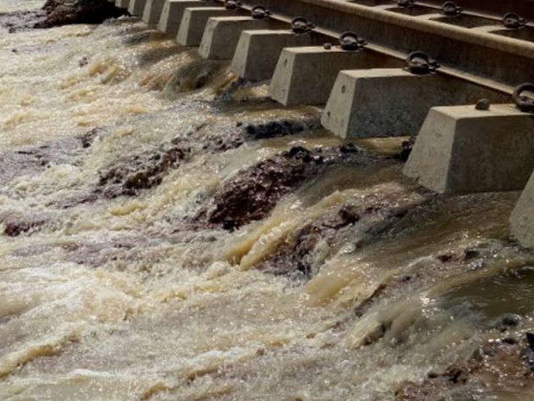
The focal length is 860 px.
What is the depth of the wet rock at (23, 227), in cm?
704.7
